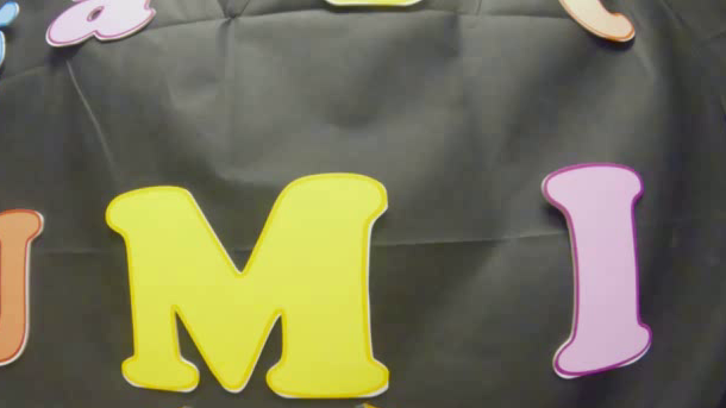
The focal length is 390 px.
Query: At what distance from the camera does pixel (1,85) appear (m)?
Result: approximately 0.45 m
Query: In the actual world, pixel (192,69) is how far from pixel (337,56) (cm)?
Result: approximately 21 cm
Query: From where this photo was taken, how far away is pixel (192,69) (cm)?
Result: approximately 48 cm
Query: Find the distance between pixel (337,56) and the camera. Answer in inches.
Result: approximately 20 in
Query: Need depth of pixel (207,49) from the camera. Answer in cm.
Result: approximately 49 cm
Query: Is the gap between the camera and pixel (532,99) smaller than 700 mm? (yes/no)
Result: yes
